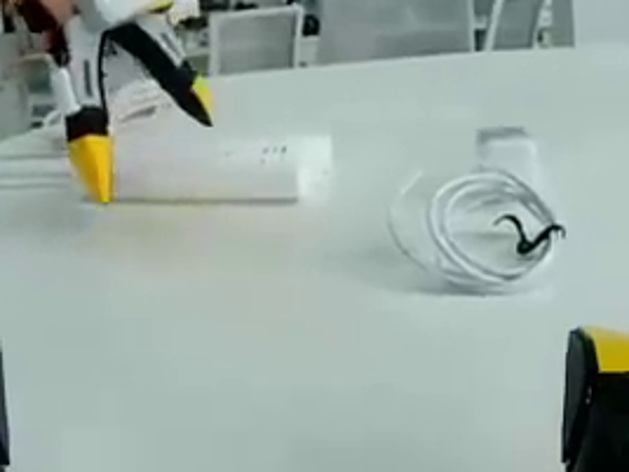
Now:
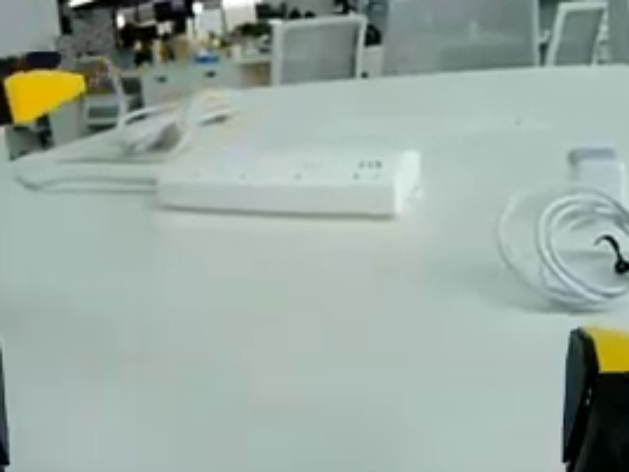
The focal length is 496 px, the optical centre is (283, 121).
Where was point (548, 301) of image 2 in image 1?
[442, 283]
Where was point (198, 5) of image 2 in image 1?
hidden
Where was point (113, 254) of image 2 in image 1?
[28, 246]
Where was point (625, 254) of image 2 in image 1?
[529, 234]
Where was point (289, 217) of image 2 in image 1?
[199, 204]
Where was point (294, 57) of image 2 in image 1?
[232, 49]
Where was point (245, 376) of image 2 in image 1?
[131, 359]
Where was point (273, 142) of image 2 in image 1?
[196, 132]
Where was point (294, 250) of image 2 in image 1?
[198, 236]
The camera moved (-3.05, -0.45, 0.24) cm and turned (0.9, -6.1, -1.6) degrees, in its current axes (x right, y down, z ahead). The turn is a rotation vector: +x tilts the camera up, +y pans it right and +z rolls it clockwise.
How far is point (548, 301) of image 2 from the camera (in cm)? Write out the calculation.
Same point in image 1: (442, 283)
Lens distortion: too large to triangulate
Estimated depth ≈ 20.2 cm
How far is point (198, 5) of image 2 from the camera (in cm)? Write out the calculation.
Same point in image 1: hidden, so can't triangulate
Estimated depth ≈ 500.2 cm
